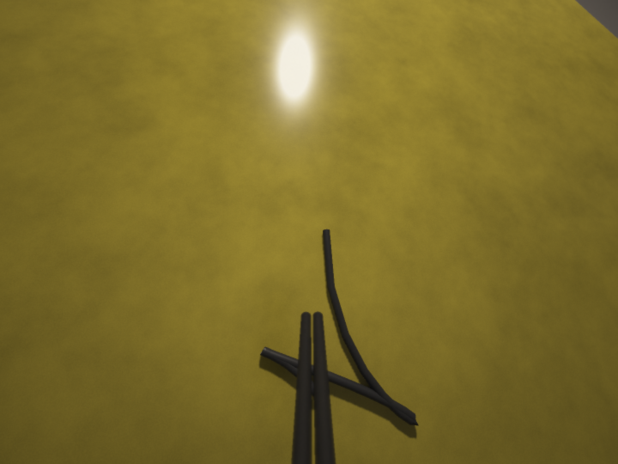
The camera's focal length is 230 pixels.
sideways offset the surface at column 506, row 76 vs gripper
Use a full sentence. The horizontal offset in the image from the tool tip to the surface at column 506, row 76 is 27.5 cm right.
Which is more near to the fingers, the surface at column 601, row 256 or the surface at column 258, row 381? Use a full sentence. Between the surface at column 258, row 381 and the surface at column 601, row 256, the end-of-arm tool is nearest to the surface at column 258, row 381.
In gripper-forward terms, how far away is the surface at column 506, row 76 from the tips? Use a full sentence. The approach-axis offset between the TCP and the surface at column 506, row 76 is 29.2 cm.
How much up or down, in tool terms, separates the jaws' aim from the surface at column 506, row 76? Use a full sentence. In the tool frame, the up-or-down offset from the tool line to the surface at column 506, row 76 is 18.8 cm up.
